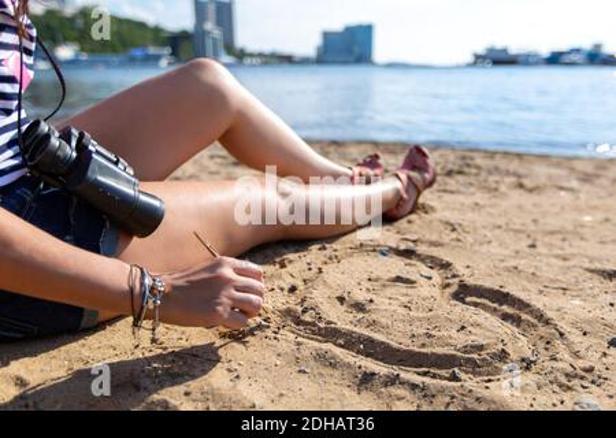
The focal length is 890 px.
<question>Give the true size of the silver bracelet at x=149, y=303 along its longest axis.
1) 1.9 inches
2) 3.1 inches</question>
<answer>2</answer>
<question>Say the depth of the silver bracelet at x=149, y=303.
1) 3.9 inches
2) 8.4 inches
3) 17.9 inches
4) 38.2 inches</question>
<answer>4</answer>
